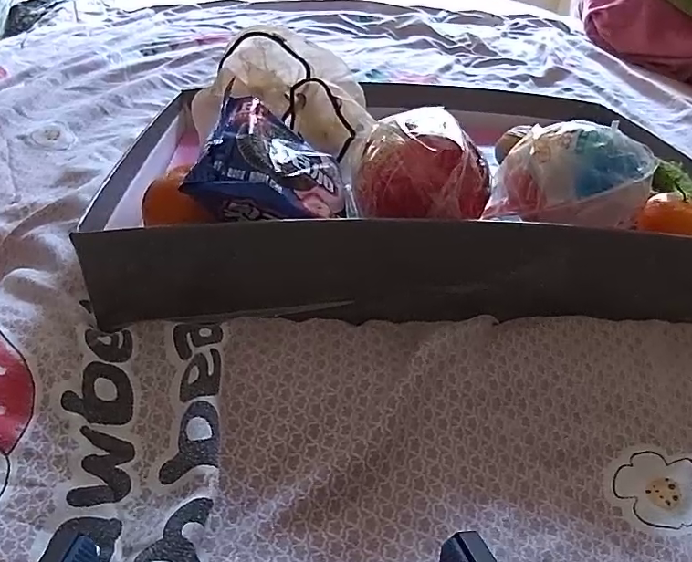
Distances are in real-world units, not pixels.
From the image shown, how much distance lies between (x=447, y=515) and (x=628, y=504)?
0.055 m

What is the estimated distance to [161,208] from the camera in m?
0.198

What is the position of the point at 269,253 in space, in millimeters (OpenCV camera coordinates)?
(-23, -9, 174)

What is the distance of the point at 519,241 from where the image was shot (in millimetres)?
180

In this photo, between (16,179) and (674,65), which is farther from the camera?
(674,65)

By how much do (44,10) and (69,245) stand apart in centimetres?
121.8

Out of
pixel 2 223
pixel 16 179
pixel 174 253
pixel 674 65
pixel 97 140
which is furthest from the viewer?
pixel 674 65

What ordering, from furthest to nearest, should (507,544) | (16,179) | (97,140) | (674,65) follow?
(674,65) → (97,140) → (16,179) → (507,544)

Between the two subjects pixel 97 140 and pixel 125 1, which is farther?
pixel 125 1

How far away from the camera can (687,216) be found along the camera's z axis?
0.685 feet

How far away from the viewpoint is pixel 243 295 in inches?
7.14

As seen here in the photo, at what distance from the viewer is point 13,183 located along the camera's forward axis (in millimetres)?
287

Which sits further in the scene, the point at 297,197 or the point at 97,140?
the point at 97,140

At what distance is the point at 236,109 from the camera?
19.6cm

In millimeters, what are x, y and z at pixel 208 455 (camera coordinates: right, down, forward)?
(-34, 43, 132)

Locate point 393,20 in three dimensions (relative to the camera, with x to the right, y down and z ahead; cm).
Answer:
(7.4, -37.2, 73.9)

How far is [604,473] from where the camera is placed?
14.3cm

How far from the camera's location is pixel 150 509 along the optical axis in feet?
0.396

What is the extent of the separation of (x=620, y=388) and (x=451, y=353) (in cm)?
6.0

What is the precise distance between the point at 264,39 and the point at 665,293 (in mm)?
219

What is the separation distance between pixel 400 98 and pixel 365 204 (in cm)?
21.2

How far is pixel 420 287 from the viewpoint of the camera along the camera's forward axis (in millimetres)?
186
